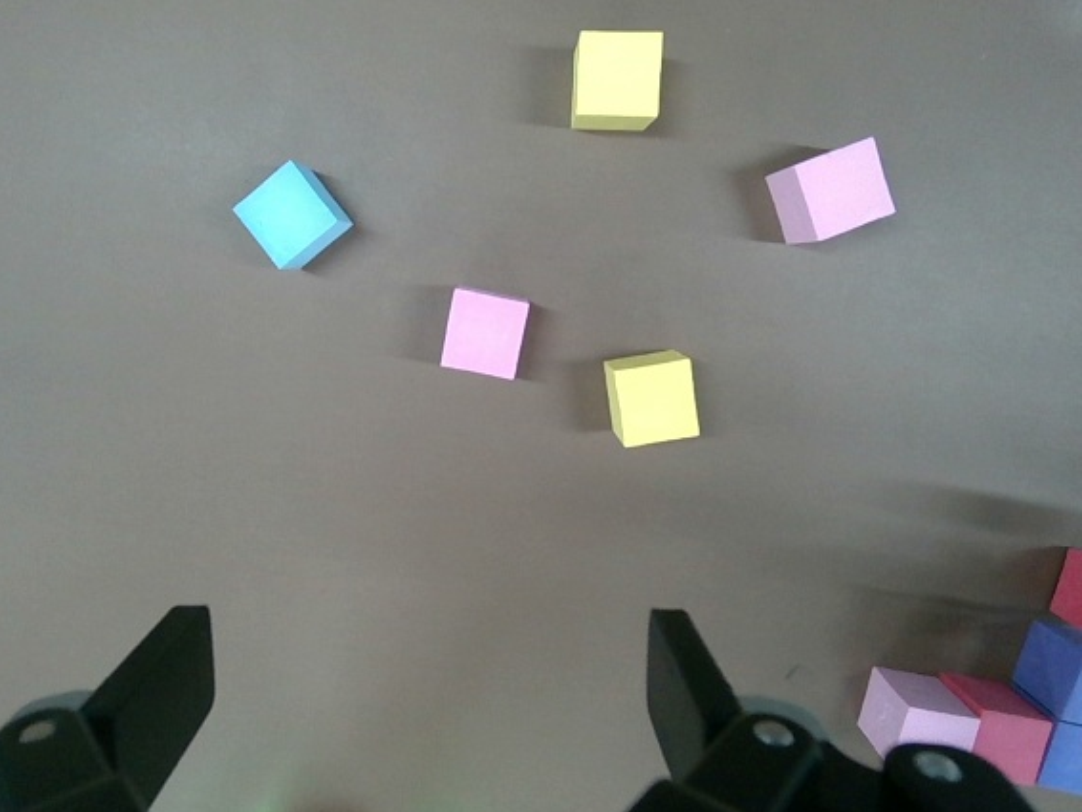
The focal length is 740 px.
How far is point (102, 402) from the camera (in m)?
0.67
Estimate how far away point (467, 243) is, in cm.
63.0
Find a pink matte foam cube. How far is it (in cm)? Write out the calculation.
Location: (834, 192)
Edge pixels: (818, 158), (845, 231)
Size in pixels = √((845 − 818)² + (231 − 158)²) = 78 px
Physical size ≈ 5.9 cm
Distance from the camera = focal length × physical size / size in pixels = 740 × 5.9 / 78 = 56.0 cm
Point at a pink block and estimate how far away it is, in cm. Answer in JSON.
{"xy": [910, 707], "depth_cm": 61.2}
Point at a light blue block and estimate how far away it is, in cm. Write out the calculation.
Location: (293, 218)
Edge pixels: (265, 182), (320, 250)
Size in pixels = √((320 − 265)² + (250 − 182)²) = 87 px
Physical size ≈ 6.6 cm
Distance from the camera = focal length × physical size / size in pixels = 740 × 6.6 / 87 = 56.1 cm
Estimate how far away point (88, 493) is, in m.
0.68
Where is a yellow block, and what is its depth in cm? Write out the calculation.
Location: (650, 390)
Edge pixels: (611, 403), (692, 393)
Size in pixels = √((692 − 611)² + (403 − 393)²) = 82 px
Physical size ≈ 6.4 cm
Distance from the camera = focal length × physical size / size in pixels = 740 × 6.4 / 82 = 57.8 cm
